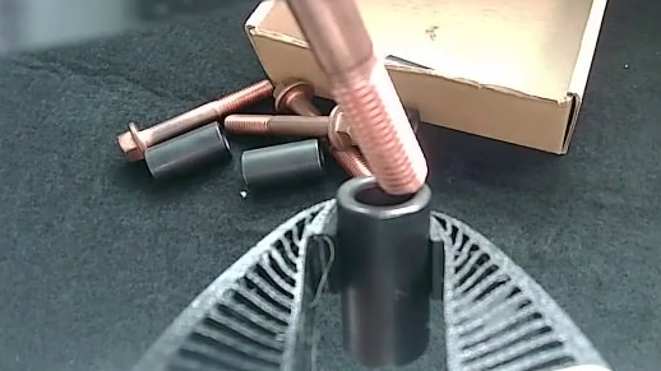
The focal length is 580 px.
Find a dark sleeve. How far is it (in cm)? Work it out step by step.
Location: (383, 284)
Endpoints: (376, 366), (386, 193)
Size in pixels = √((386 − 376)² + (366 − 193)²) = 173 px
Physical size ≈ 3.8 cm
Distance from the camera = focal length × physical size / size in pixels = 580 × 3.8 / 173 = 12.7 cm
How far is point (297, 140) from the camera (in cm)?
29.3
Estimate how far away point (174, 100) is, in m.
0.33
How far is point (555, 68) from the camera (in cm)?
30.0
